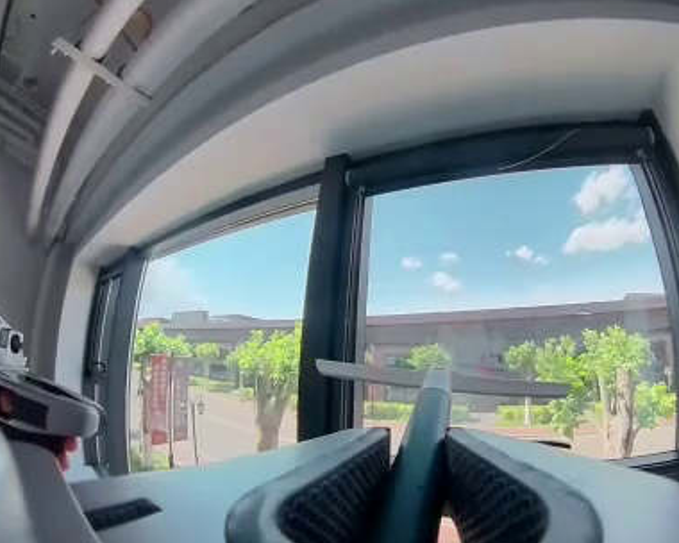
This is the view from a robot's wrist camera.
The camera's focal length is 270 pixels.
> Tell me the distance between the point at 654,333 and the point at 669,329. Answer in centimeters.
4.0 cm.
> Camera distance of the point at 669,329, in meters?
0.318 m.
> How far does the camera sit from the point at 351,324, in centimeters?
68.5 cm.
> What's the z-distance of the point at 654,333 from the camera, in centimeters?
34.2 cm.
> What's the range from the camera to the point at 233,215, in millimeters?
1211 mm.
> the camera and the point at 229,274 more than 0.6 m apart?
Yes.
